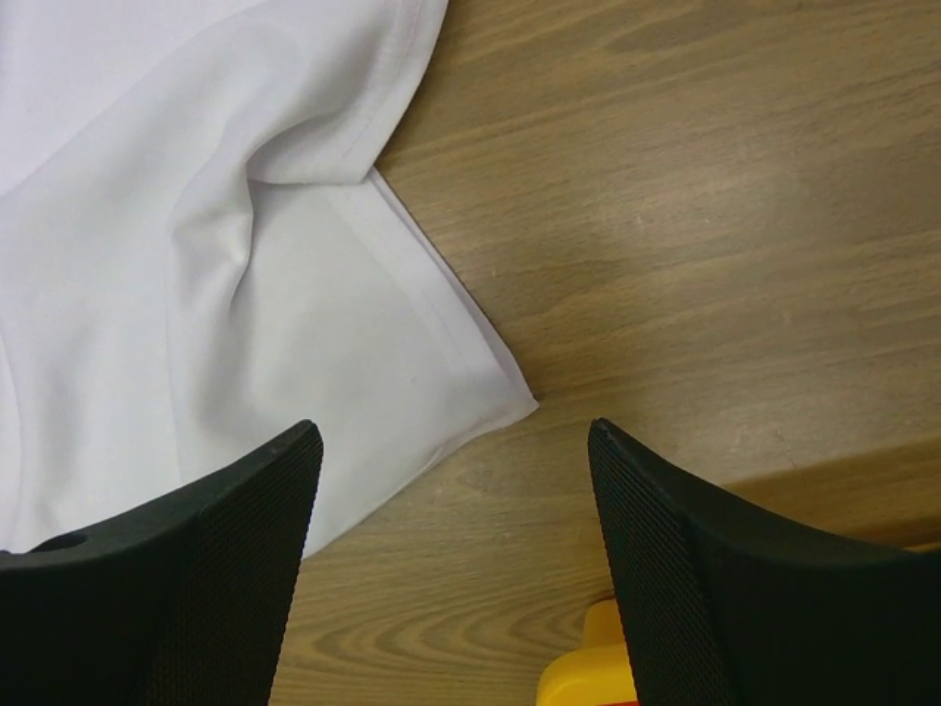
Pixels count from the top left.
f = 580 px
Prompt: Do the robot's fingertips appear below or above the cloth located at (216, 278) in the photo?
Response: Below

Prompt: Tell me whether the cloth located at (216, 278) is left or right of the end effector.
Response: Left

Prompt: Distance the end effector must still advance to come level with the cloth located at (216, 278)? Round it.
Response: 0.10 metres

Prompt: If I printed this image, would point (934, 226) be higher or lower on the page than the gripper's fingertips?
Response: Higher

